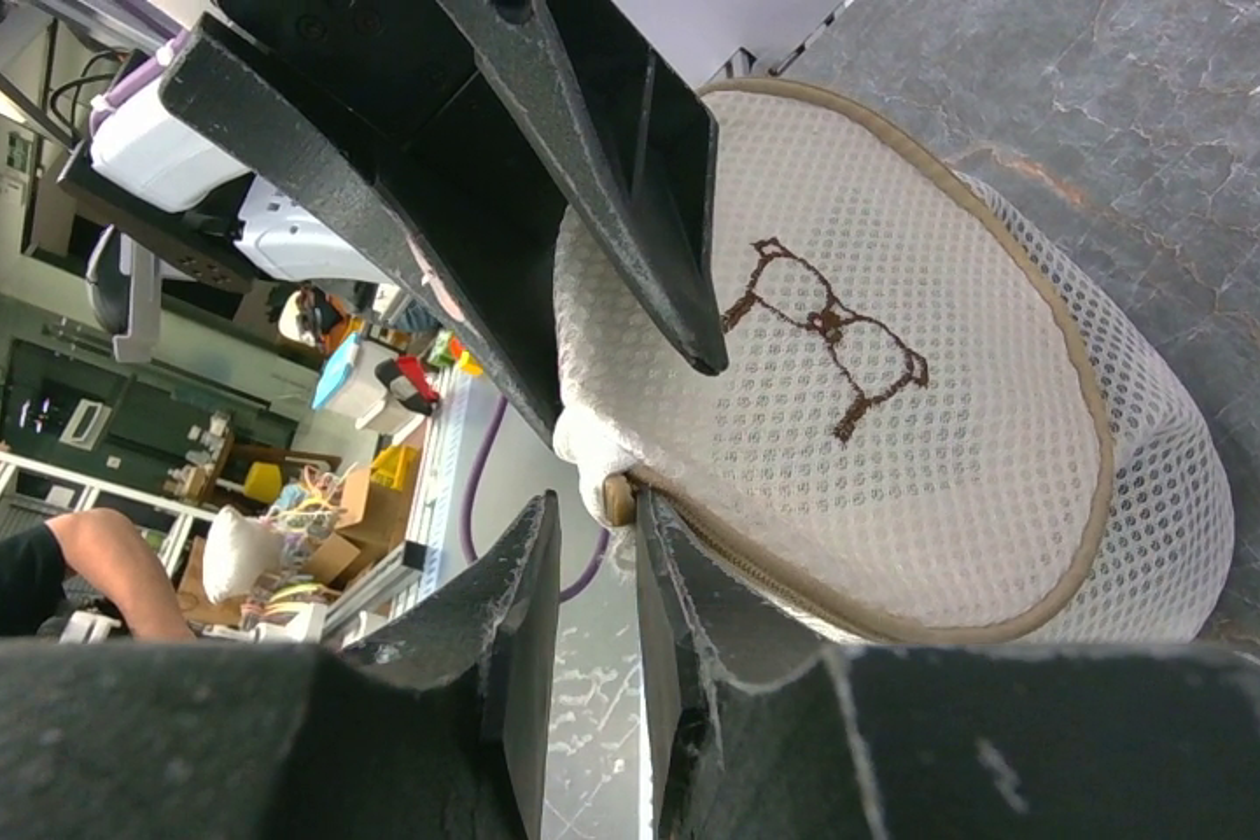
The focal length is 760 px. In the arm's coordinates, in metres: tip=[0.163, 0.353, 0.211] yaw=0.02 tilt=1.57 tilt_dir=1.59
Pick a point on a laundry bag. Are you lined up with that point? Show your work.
Laundry bag: at (935, 468)
Spot straight below the gripper: (597, 507)
Gap right in the picture ≈ 0.037 m
Gap up in the picture ≈ 0.017 m
Picture right, in the arm's axes = (cos(yaw), sin(yaw)) = (cos(0.02), sin(0.02)) = (1.000, 0.020)
Picture up, in the arm's axes = (-sin(yaw), cos(yaw)) = (-0.020, 1.000)
Move = gap right × picture right + gap up × picture up = 0.037 × (1.000, 0.020) + 0.017 × (-0.020, 1.000) = (0.037, 0.018) m
New position = tip + move = (0.163, 0.353) + (0.037, 0.018) = (0.200, 0.371) m
Distance to move = √(0.037² + 0.018²) = 0.041 m
Lined up (within 0.02 m)? 0.041 ≥ 0.02, so no
